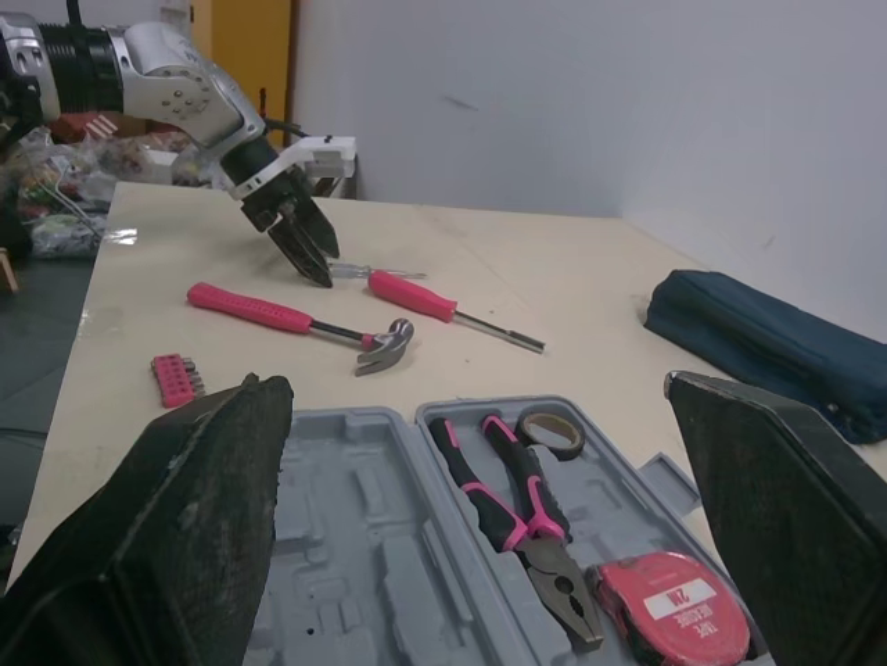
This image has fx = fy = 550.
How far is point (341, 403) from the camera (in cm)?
36.2
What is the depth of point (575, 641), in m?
0.229
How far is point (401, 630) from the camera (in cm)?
21.4
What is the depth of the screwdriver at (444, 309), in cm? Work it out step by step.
Real size: about 17.1 cm
Endpoints: (368, 279), (543, 349)
Size in the image = sqrt((543 - 368)^2 + (349 - 279)^2) = 188 px
Distance = focal length * real size / size in the image = 550 * 17.1 / 188 = 50.0 cm
